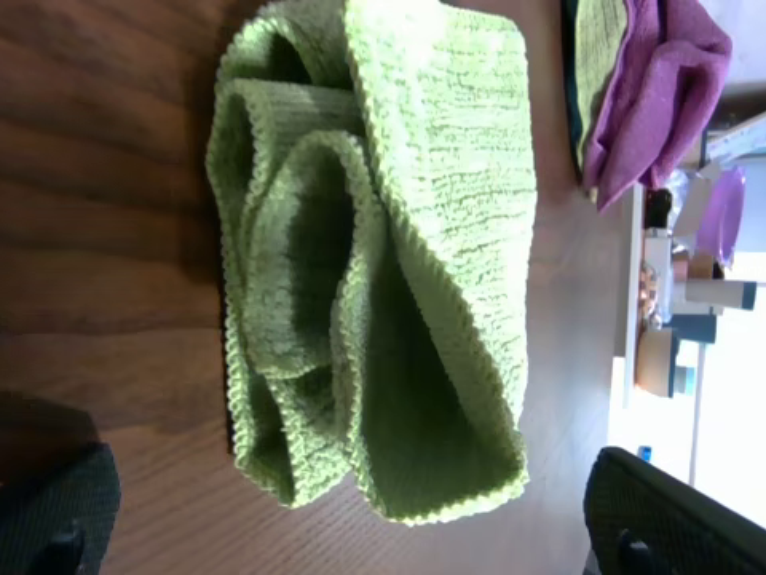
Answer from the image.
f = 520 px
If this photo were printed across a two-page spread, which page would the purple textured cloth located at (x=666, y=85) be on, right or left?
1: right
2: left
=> 1
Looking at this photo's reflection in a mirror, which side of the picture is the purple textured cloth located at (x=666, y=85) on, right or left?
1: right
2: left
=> 2
